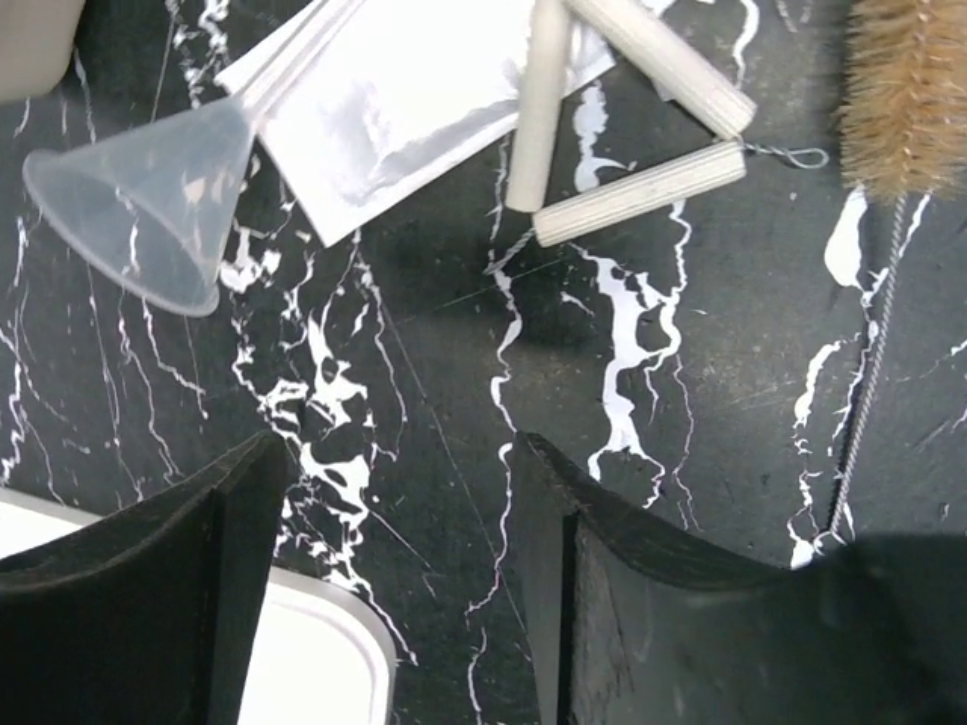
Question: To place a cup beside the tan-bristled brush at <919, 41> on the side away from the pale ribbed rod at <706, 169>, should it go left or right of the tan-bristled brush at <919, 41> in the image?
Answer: Right

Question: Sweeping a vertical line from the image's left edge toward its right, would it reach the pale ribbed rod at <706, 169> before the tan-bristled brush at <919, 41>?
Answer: Yes

